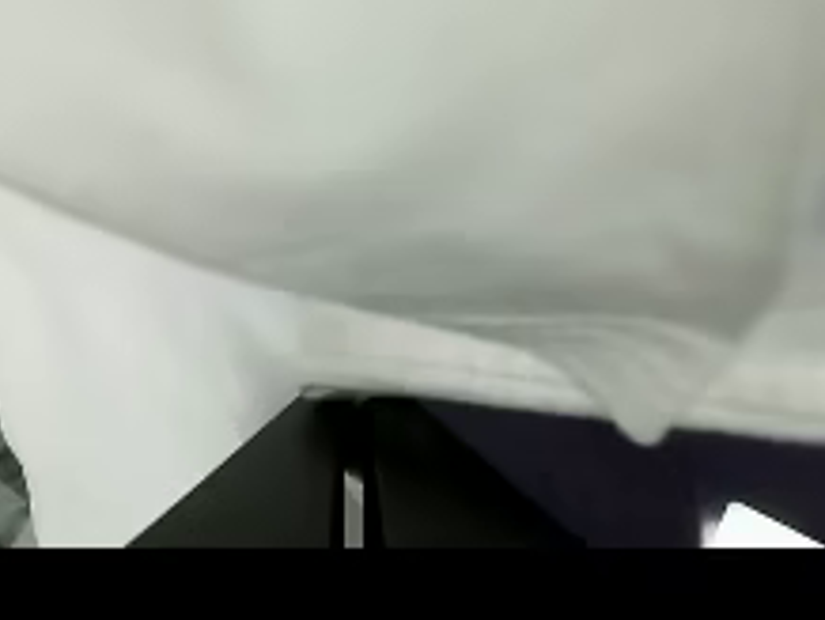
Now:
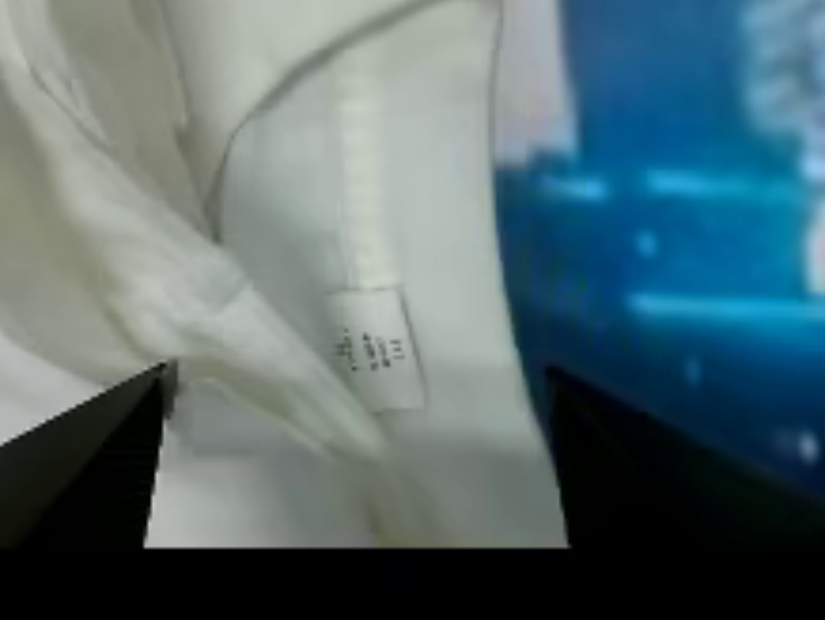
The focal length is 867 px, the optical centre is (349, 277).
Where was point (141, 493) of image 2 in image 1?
on the gripper
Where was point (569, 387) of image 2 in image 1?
on the gripper
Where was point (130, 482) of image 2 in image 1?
on the gripper
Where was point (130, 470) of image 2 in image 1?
on the gripper
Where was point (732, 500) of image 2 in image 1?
on the gripper
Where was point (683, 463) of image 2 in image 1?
on the gripper
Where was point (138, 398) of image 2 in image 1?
on the gripper
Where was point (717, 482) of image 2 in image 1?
on the gripper
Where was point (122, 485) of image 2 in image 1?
on the gripper
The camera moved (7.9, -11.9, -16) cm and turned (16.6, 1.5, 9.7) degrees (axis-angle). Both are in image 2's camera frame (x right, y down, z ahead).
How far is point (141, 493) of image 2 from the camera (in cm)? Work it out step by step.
Same point in image 1: it moves with the camera, so can't triangulate
Depth by eye ≈ 17.7 cm
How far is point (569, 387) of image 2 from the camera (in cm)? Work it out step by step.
Same point in image 1: it moves with the camera, so can't triangulate
Depth by eye ≈ 18.1 cm
